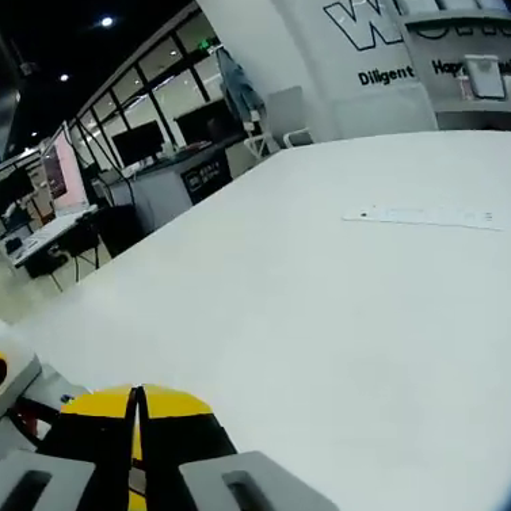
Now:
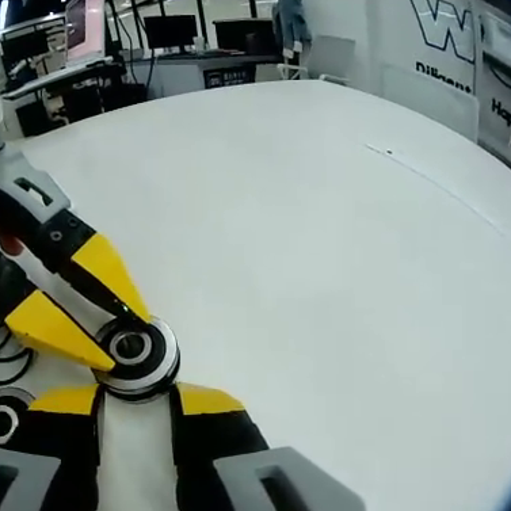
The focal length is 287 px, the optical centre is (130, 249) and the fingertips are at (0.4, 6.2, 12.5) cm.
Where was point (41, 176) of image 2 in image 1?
[78, 390]
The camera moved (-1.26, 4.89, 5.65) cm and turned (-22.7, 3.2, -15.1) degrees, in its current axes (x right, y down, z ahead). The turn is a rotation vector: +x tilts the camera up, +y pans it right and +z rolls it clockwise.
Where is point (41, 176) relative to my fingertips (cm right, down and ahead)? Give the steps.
Match in image 1: (78, 390)
Lens distortion: too large to triangulate
Estimated depth: about 15.1 cm
Right of the camera: about -4.9 cm
Down from the camera: about -4.1 cm
Offset = (right, down, depth) - fingertips = (-4.9, -4.1, 15.1) - (0.4, 6.2, 12.5) = (-5.3, -10.3, 2.6) cm
If I closed now, would that point be between the fingertips? no
